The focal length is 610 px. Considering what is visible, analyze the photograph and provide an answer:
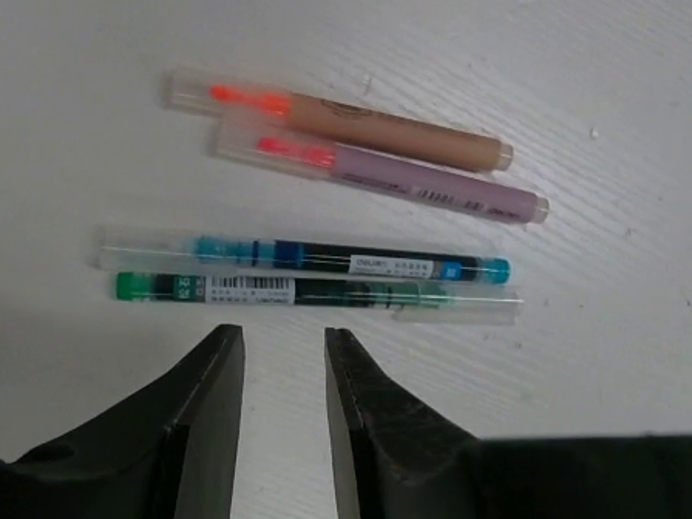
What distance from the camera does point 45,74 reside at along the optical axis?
0.187m

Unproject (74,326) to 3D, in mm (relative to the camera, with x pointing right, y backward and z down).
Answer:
(-90, -194, 22)

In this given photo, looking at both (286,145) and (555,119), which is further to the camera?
(555,119)

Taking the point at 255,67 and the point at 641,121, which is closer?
the point at 255,67

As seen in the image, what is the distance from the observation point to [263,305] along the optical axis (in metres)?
0.208

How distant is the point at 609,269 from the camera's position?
0.238 meters

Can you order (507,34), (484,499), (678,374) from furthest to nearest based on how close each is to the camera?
(678,374) > (507,34) > (484,499)

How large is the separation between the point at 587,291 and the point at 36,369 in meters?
0.201

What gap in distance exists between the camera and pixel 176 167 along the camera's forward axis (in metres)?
0.198

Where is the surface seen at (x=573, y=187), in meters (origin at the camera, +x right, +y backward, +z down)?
(0.085, -0.232, -0.027)

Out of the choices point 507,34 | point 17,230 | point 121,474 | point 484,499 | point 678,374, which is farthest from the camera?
point 678,374

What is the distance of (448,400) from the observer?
22.6 centimetres

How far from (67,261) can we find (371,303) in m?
0.103

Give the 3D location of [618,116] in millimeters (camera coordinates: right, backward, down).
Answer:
(102, -235, -54)

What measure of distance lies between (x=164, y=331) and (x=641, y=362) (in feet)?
0.603

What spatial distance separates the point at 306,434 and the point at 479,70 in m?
0.144

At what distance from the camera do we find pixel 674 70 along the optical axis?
23.9 cm

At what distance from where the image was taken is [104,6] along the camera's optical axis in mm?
190

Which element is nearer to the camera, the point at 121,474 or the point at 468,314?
the point at 121,474

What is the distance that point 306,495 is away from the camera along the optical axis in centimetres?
21.5

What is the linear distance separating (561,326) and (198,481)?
17.9 cm

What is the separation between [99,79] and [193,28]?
3.5 cm

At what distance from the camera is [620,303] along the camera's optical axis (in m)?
0.240
